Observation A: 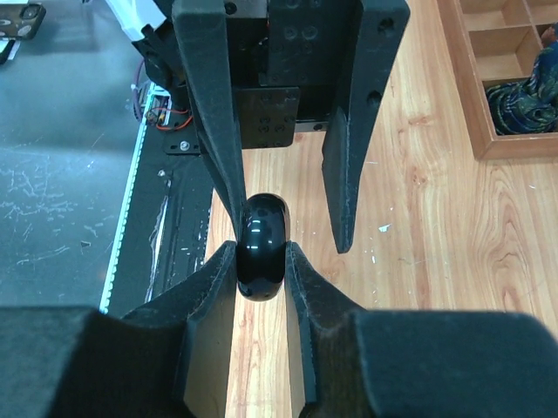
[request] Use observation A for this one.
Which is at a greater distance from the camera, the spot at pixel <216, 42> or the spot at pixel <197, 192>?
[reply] The spot at pixel <197, 192> is further.
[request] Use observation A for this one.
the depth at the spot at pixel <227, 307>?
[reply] It's about 11.1 centimeters away.
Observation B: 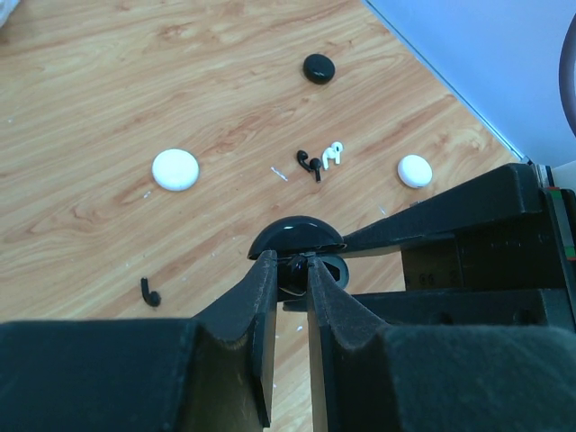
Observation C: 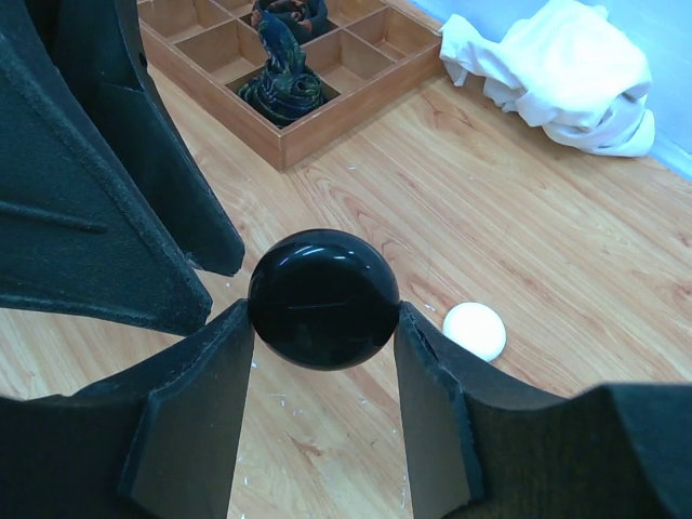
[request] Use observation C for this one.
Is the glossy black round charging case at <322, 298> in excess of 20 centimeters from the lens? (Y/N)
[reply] N.
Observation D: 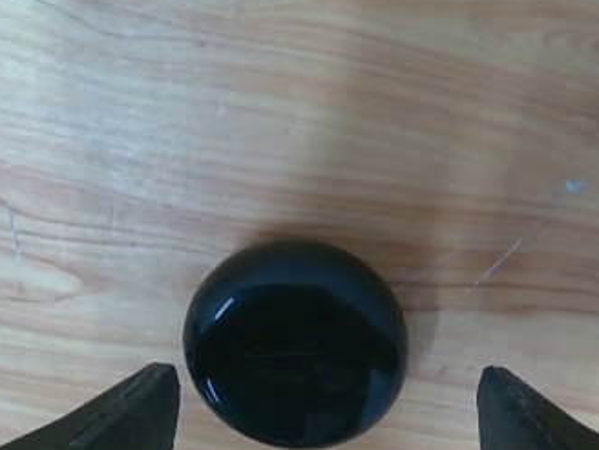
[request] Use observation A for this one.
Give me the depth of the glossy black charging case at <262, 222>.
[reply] It's about 14.0 centimeters away.
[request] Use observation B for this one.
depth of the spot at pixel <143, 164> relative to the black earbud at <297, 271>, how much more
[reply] Around 23.8 centimeters, I think.
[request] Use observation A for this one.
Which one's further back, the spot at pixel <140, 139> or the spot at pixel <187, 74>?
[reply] It's the spot at pixel <140, 139>.
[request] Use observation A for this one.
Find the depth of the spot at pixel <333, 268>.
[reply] About 41.1 centimeters.
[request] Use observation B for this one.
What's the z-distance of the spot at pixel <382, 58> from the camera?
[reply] 59.7 centimeters, roughly.
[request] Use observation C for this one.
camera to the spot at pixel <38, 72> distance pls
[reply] 8.7 centimeters.
